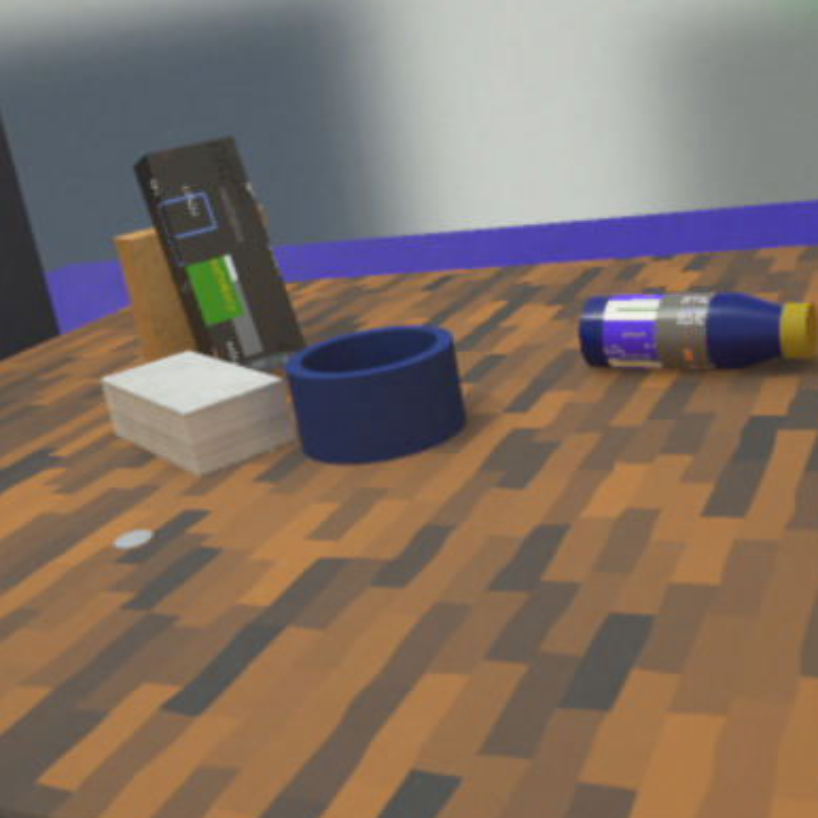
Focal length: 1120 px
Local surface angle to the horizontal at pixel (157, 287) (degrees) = 90
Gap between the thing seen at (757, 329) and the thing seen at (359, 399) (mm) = 77
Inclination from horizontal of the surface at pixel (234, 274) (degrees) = 73
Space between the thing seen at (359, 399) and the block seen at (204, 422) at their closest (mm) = 5
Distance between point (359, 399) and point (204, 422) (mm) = 90
